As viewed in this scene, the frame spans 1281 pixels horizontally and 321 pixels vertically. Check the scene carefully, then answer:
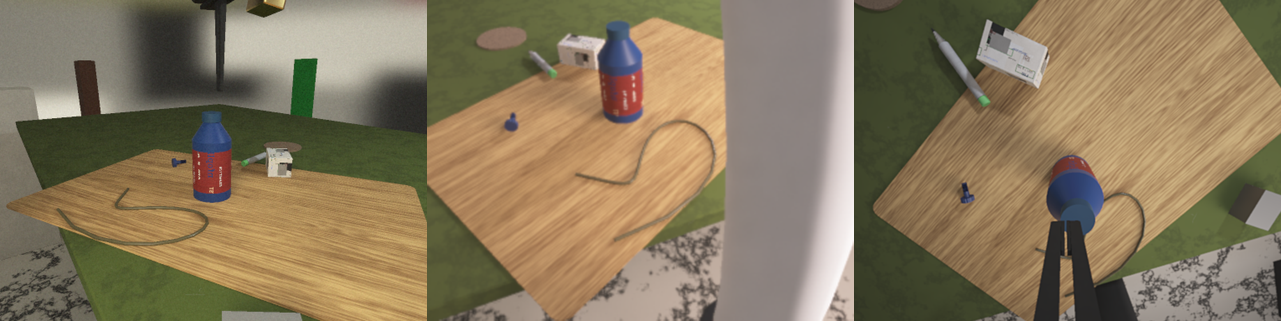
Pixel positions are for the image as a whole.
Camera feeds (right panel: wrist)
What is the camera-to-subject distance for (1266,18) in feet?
0.82

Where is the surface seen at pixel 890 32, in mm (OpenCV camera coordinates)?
(-234, -170, 244)

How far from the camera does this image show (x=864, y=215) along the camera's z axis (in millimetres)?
301

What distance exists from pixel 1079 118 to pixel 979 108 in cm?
14.5

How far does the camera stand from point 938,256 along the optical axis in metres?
0.32

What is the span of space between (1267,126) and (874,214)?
631 mm

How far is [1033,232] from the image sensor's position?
0.31 m

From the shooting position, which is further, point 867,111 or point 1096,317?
point 867,111

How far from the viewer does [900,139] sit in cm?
27.5

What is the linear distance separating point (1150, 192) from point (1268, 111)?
0.670ft

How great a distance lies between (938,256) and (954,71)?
0.30 metres

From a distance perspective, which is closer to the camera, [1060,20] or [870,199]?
[1060,20]

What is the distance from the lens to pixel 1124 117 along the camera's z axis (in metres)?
0.27

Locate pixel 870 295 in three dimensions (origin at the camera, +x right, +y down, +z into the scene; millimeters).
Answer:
(-362, 249, 336)

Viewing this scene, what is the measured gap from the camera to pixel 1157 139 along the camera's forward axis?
0.28 metres

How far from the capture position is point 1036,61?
8.56 inches

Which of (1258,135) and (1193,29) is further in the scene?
(1258,135)

